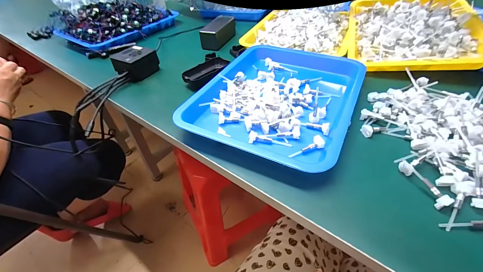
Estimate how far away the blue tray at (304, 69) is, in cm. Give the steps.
Edge pixels: (177, 107), (337, 160)
Physical span ≈ 31.5 cm
Apparent span = sqrt((337 - 177)^2 + (160 - 107)^2) = 169 px
Focal length ≈ 240 px
Distance = focal length * physical span / apparent span = 240 * 31.5 / 169 = 44.7 cm
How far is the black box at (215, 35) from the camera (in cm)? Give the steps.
Edge pixels: (201, 46), (235, 20)
Physical span ≈ 12.4 cm
Apparent span = sqrt((235 - 201)^2 + (46 - 20)^2) = 43 px
Distance = focal length * physical span / apparent span = 240 * 12.4 / 43 = 69.2 cm
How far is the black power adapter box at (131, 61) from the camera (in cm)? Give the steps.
Edge pixels: (114, 69), (156, 51)
Physical span ≈ 10.7 cm
Apparent span = sqrt((156 - 114)^2 + (69 - 51)^2) = 46 px
Distance = focal length * physical span / apparent span = 240 * 10.7 / 46 = 55.8 cm
